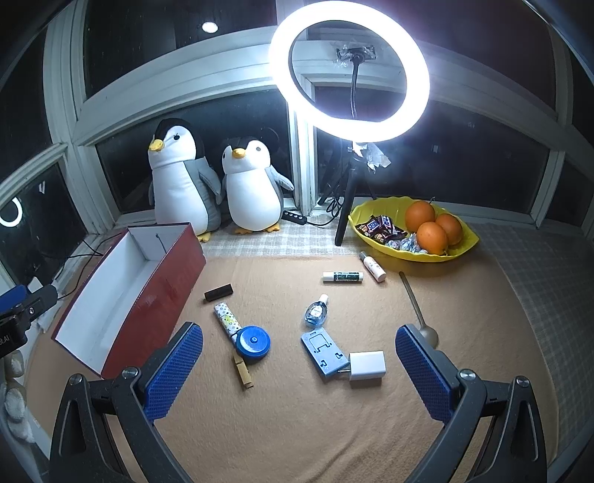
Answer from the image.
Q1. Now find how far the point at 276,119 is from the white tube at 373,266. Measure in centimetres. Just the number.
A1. 39.1

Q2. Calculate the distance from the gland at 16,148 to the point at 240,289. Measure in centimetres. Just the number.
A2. Gland not found.

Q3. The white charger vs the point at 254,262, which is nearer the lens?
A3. white charger

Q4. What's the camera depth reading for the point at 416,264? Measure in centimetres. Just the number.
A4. 42.3

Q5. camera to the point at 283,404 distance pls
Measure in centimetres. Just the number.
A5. 25.4

